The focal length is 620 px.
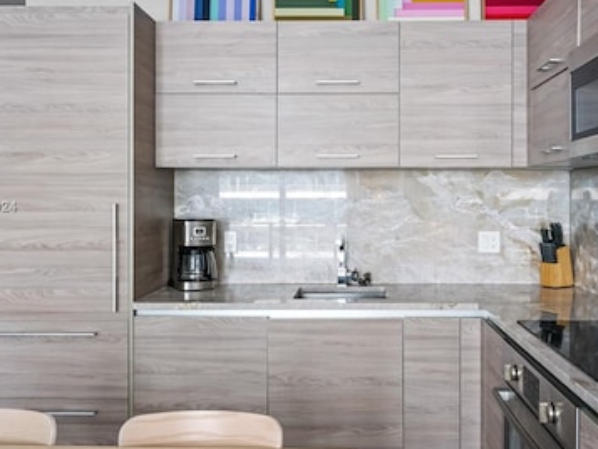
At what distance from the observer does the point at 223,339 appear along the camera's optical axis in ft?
8.91

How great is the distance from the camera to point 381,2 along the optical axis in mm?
3107

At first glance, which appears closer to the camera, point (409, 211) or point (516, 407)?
point (516, 407)

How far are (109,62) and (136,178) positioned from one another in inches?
20.1

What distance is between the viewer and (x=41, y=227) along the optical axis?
2.74 m

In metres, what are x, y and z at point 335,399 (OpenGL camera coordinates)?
(0.16, -0.75, -2.69)

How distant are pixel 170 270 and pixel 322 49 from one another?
136 centimetres

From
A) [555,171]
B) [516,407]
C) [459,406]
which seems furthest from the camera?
[555,171]

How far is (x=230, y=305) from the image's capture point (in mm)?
2703

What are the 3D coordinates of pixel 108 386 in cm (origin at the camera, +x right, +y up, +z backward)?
(-81, -69, -272)

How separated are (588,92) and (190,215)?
205 centimetres

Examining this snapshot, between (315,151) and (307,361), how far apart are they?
0.97m

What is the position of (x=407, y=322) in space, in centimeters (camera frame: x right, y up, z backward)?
(47, -42, -266)

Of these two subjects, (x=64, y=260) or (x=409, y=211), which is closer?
(x=64, y=260)

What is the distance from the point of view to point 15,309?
2761 millimetres

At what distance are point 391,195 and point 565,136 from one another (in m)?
1.07

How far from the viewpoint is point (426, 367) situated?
2654 mm

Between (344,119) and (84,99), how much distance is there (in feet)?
3.79

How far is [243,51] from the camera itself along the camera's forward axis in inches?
115

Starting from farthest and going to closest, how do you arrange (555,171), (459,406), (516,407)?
(555,171) > (459,406) > (516,407)

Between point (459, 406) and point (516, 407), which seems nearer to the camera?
point (516, 407)

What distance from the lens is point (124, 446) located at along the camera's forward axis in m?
1.58

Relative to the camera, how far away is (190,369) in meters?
2.72
